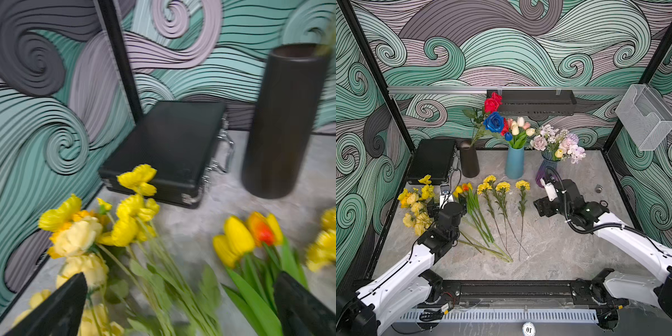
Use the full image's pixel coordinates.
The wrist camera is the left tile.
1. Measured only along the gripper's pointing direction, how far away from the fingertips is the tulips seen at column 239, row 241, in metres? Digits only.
0.113
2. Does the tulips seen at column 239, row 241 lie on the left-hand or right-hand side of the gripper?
right
